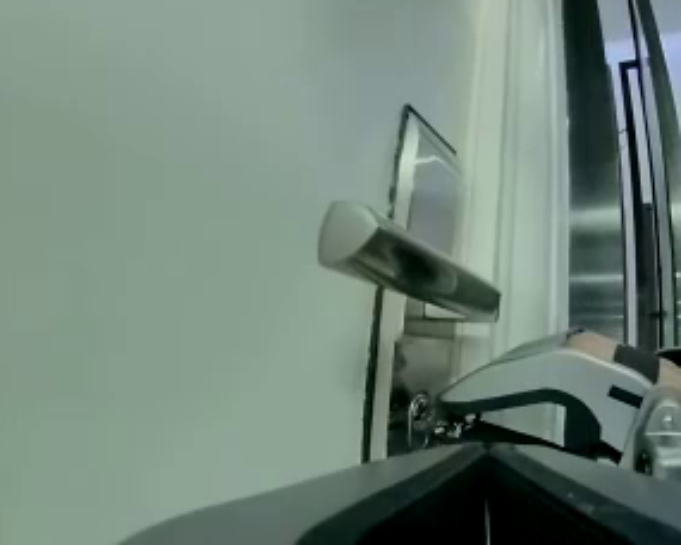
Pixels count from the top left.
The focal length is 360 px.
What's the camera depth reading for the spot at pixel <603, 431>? 4.8 inches
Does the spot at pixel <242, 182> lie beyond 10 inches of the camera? no
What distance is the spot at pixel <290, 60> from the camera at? 6.6 inches
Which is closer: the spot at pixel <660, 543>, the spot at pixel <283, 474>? the spot at pixel <660, 543>
